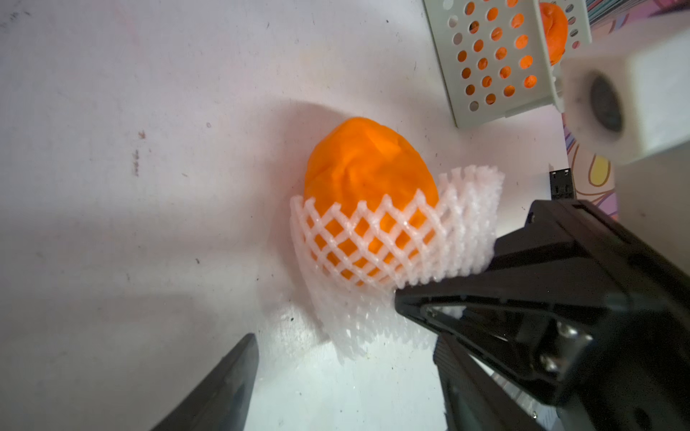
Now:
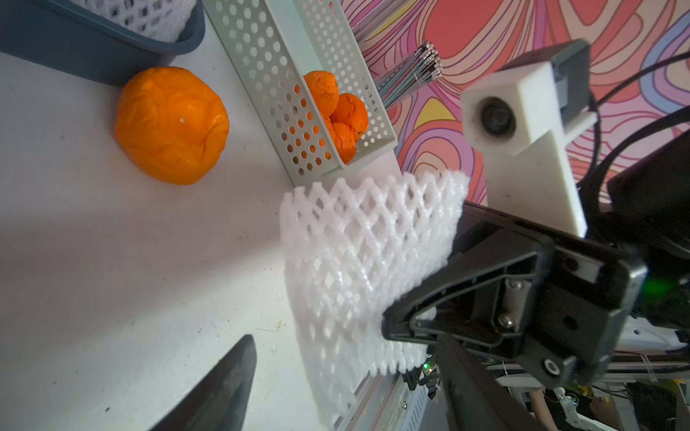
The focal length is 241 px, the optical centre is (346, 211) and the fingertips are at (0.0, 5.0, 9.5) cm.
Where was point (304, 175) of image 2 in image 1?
[477, 111]
